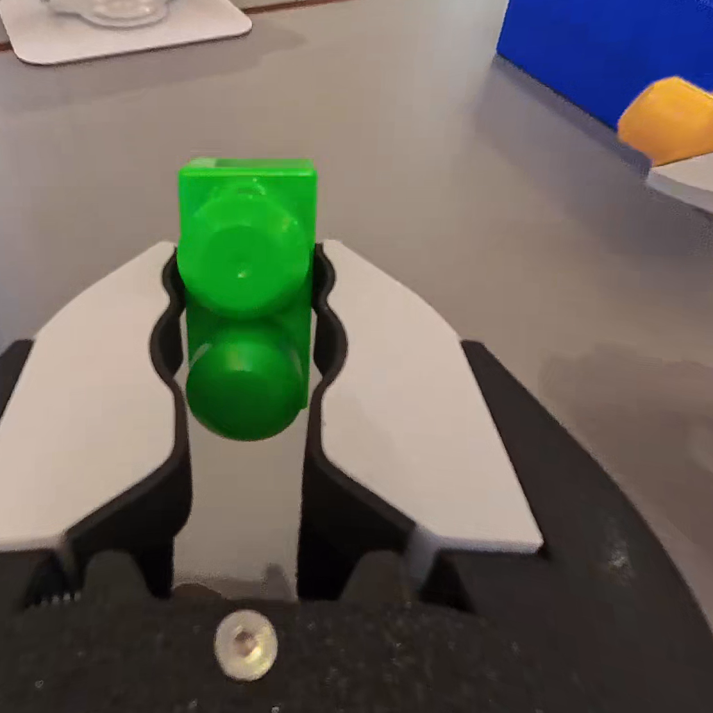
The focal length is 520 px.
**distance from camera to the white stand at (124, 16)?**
Somewhere near 16.6 inches.

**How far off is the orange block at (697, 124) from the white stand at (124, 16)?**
Somewhere around 18.4 inches.

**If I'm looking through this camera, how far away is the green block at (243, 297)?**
3.9 inches or so.

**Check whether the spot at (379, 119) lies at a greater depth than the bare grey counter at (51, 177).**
Yes.

